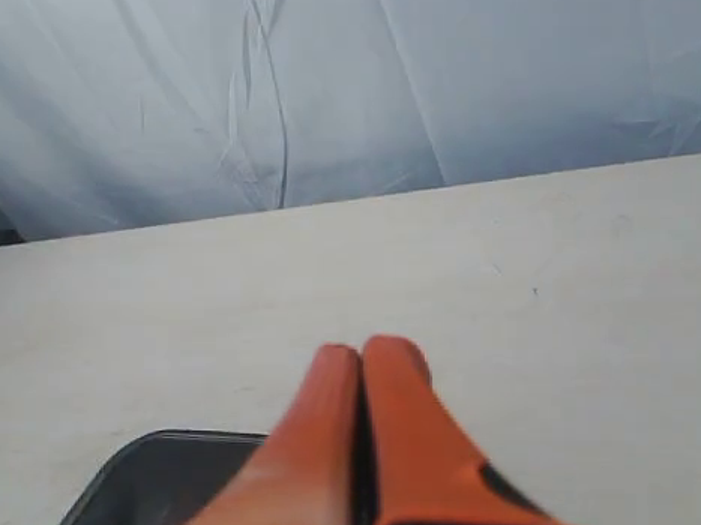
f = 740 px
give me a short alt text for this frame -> Wrist camera view of orange gripper fingers over a pale surface with a dark object at the lower left and a whitish sheet behind.
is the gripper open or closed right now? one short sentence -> The gripper looks closed, with its fingertips together.
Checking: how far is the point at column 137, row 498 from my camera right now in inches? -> 21.3
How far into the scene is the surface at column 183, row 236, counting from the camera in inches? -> 36.9
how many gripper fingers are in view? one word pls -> Two
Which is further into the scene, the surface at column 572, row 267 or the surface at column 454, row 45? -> surface at column 454, row 45
